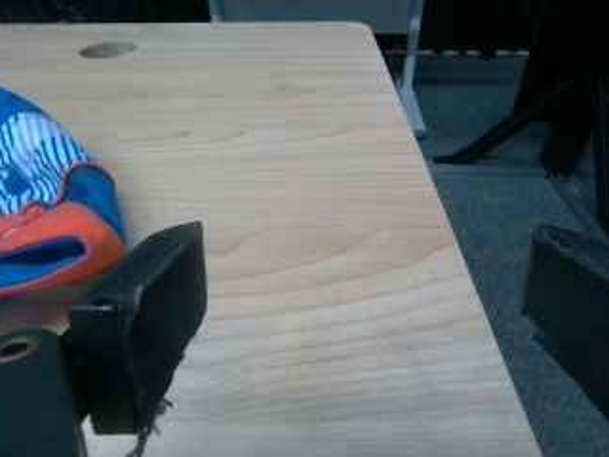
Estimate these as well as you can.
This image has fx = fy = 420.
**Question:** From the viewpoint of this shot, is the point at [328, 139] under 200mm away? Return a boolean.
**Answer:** False

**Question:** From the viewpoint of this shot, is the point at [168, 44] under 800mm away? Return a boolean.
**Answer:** True

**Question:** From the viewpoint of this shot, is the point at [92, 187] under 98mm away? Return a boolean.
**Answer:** False

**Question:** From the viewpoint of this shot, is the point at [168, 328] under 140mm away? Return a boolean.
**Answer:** True

